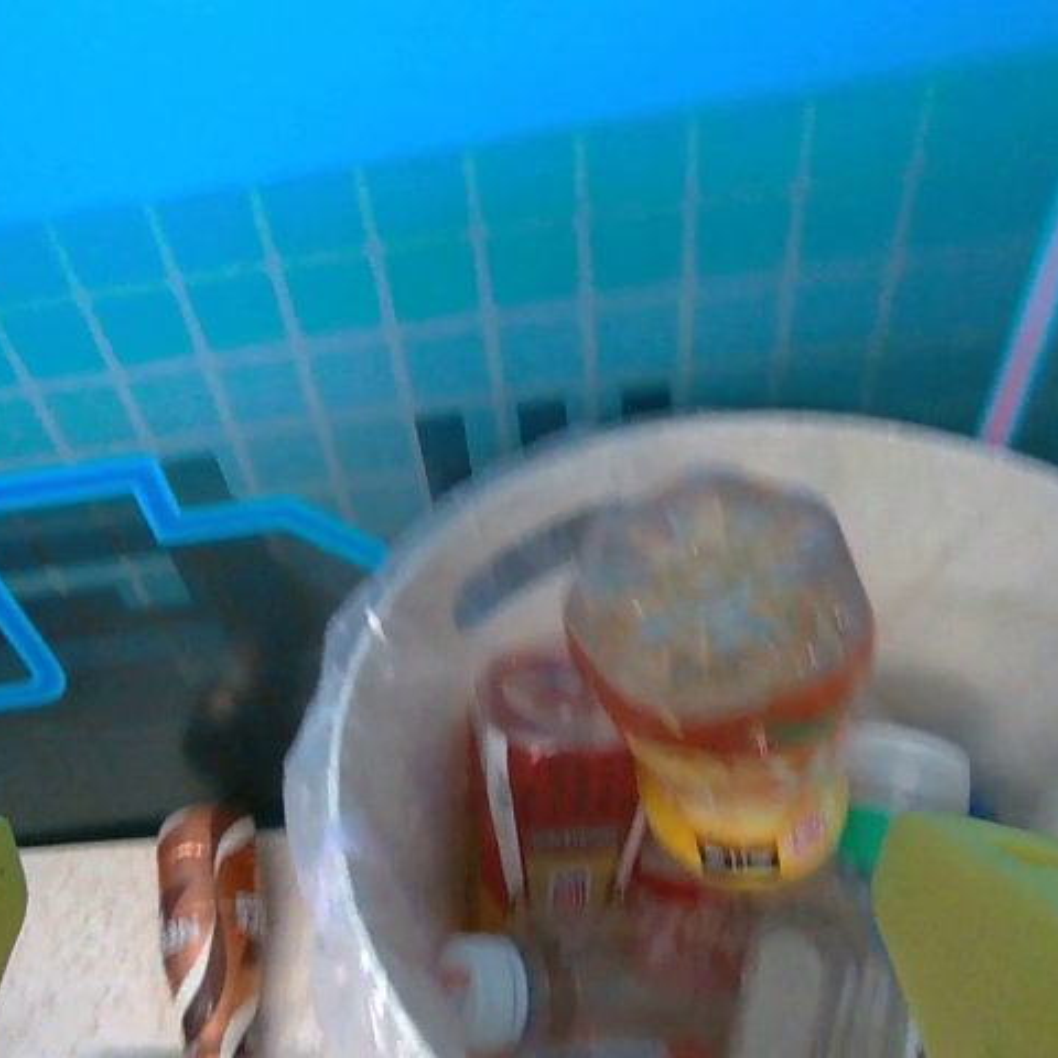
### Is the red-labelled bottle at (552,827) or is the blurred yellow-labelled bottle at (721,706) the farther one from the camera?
the red-labelled bottle

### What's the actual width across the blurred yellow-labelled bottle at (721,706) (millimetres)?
57 mm

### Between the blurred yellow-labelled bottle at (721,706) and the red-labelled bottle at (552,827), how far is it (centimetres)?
15.3 cm

